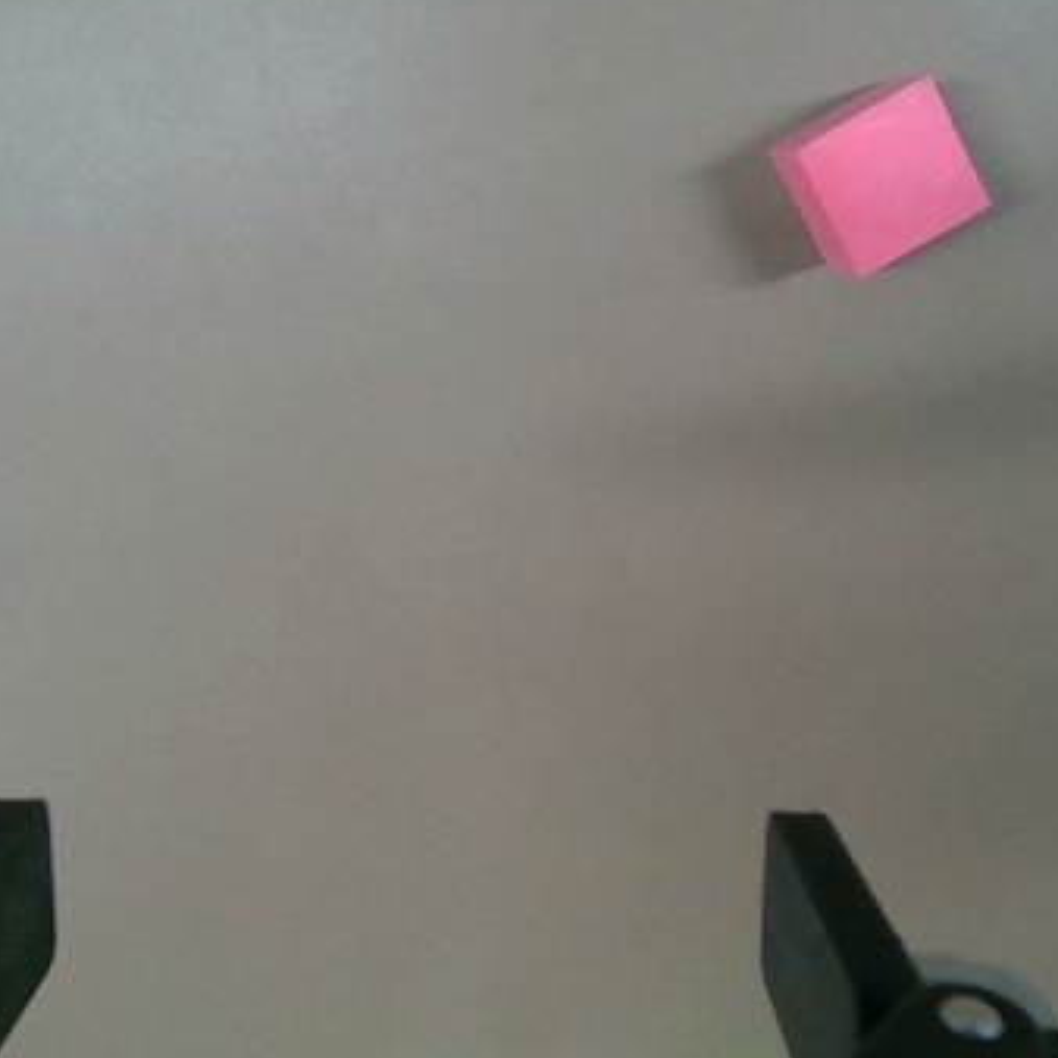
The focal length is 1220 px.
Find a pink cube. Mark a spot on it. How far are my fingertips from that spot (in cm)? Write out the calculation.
Where the fingertips would meet: at (409, 879), depth ≈ 16.4 cm
Pink cube: at (884, 179), depth ≈ 48.5 cm
Ahead = object depth − fingertip depth = 48.5 − 16.4 = 32.1 cm
Right of the fingertips ≈ 17.0 cm
Down from the fingertips ≈ -15.9 cm
Straight-line distance = √(ahead² + right² + down²) = √(32.1² + 17.0² + (-15.9)²) = 39.7 cm
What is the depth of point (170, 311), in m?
0.573
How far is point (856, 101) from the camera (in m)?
0.514
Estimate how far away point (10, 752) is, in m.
0.632
